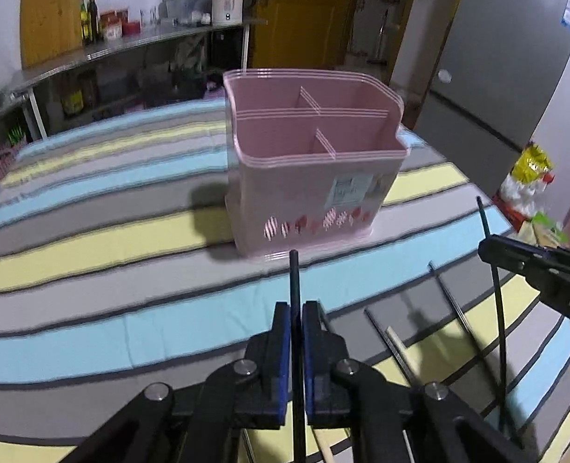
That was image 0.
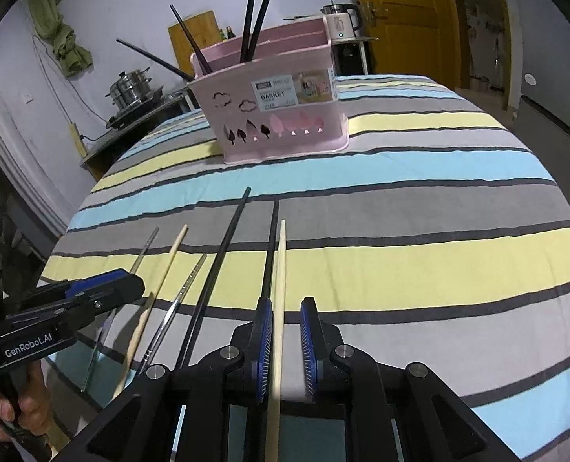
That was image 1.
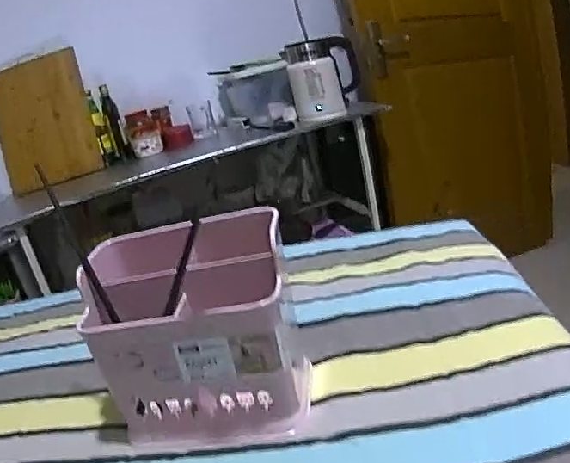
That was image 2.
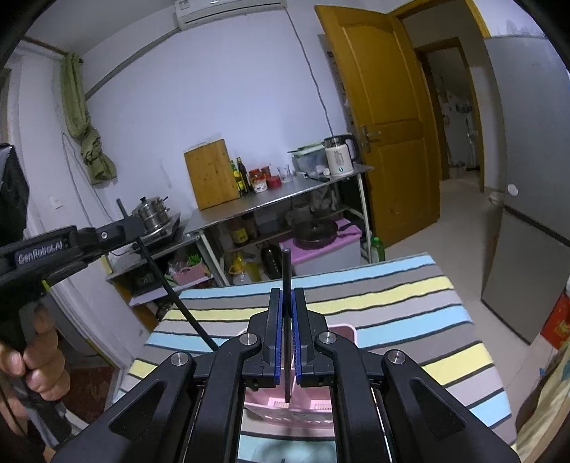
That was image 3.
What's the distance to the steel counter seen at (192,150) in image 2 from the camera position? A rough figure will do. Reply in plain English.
The camera depth at the steel counter seen at (192,150) in image 2 is 152 cm.
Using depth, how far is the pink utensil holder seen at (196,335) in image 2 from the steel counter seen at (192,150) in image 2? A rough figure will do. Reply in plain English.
The real-world distance between the pink utensil holder seen at (196,335) in image 2 and the steel counter seen at (192,150) in image 2 is approximately 124 cm.
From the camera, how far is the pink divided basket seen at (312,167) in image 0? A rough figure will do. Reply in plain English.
From the look of it, the pink divided basket seen at (312,167) in image 0 is 20 cm from the camera.
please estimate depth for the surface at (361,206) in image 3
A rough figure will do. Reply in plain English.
Along the camera's viewing axis, the surface at (361,206) in image 3 is 139 cm out.
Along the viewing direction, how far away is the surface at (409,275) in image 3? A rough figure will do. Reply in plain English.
The surface at (409,275) in image 3 has a depth from the camera of 45 cm.
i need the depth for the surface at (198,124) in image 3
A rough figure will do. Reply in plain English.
From where the picture was taken, the surface at (198,124) in image 3 is about 136 cm away.
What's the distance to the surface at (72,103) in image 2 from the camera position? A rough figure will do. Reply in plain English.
The camera depth at the surface at (72,103) in image 2 is 159 cm.
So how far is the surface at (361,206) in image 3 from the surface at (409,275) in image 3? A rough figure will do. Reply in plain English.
As the crow flies, the surface at (361,206) in image 3 to the surface at (409,275) in image 3 is 101 cm.
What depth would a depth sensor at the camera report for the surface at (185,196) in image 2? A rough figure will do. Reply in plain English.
The camera sees the surface at (185,196) in image 2 at a depth of 177 cm.
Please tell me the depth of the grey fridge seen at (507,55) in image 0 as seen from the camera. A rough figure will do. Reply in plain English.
From where the picture was taken, the grey fridge seen at (507,55) in image 0 is about 66 cm away.
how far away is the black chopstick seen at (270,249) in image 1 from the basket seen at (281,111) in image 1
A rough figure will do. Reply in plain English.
A string stretched from the basket seen at (281,111) in image 1 to the black chopstick seen at (270,249) in image 1 would measure 14 cm.
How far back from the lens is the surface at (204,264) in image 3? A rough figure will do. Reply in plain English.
The camera is separated from the surface at (204,264) in image 3 by 125 cm.
